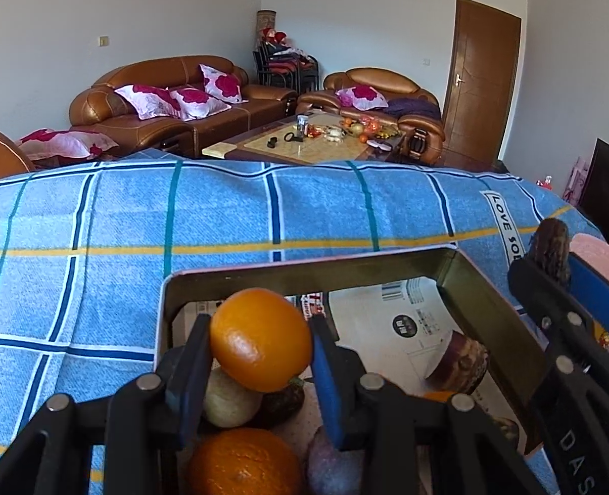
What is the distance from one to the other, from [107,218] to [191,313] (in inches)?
4.20

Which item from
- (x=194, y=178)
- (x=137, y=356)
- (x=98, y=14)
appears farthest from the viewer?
(x=98, y=14)

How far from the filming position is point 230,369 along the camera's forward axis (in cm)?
9.5

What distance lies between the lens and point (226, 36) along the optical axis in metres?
2.960

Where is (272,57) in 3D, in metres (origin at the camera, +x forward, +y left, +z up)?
(3.173, 0.314, 2.253)

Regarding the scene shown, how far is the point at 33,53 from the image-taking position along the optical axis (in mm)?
1163

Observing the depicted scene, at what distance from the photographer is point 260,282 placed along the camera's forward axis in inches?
7.07

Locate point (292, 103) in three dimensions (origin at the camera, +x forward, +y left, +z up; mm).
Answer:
(3076, 89, 1546)

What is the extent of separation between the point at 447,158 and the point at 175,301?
3929mm

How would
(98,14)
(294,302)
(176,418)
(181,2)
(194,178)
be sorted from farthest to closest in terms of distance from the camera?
(181,2) > (98,14) > (194,178) > (294,302) > (176,418)

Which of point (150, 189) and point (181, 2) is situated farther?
point (181, 2)

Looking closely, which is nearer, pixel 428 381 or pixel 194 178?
pixel 428 381

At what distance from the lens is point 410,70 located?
328.2 cm

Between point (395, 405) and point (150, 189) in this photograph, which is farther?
point (150, 189)

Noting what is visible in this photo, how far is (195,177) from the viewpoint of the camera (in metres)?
0.227

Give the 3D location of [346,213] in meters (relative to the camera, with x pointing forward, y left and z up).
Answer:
(0.241, -0.034, 0.026)

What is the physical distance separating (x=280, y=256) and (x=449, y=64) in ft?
13.532

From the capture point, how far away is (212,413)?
0.103 metres

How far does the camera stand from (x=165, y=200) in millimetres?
214

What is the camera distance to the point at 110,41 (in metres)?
1.720

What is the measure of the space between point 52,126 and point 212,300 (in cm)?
241.9

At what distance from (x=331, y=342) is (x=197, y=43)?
3.501 meters

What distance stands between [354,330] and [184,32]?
3.349 meters
